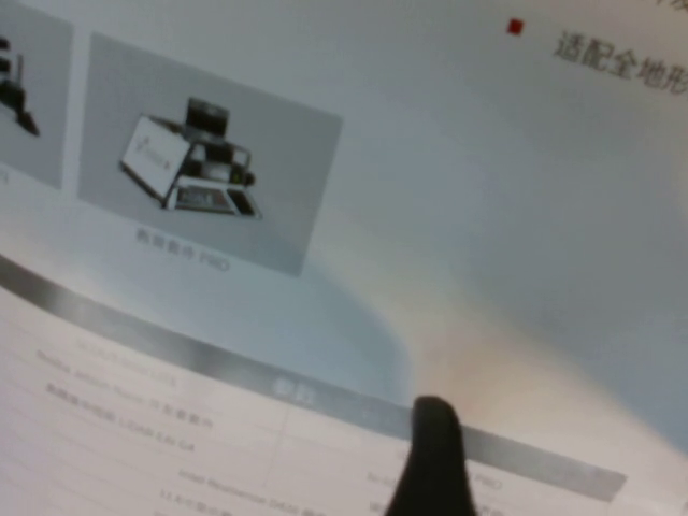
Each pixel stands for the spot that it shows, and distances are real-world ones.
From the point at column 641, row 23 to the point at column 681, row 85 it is 11 millimetres.
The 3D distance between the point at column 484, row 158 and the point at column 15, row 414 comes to 122 millimetres.
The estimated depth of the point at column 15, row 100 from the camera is 121 millimetres.
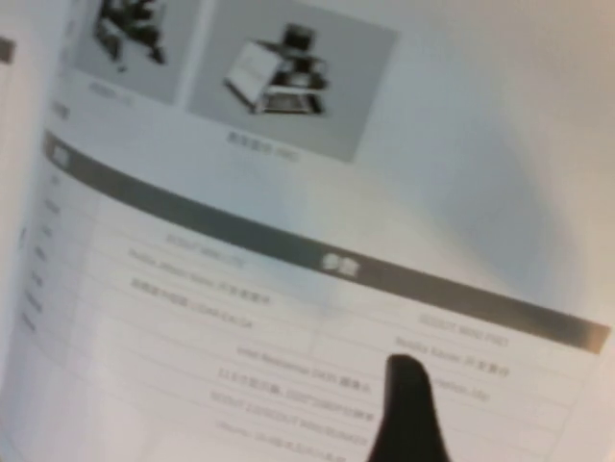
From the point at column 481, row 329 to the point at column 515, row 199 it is 35 millimetres.
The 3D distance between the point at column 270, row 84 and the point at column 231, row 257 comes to 48 millimetres.
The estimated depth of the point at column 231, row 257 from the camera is 163 millimetres.
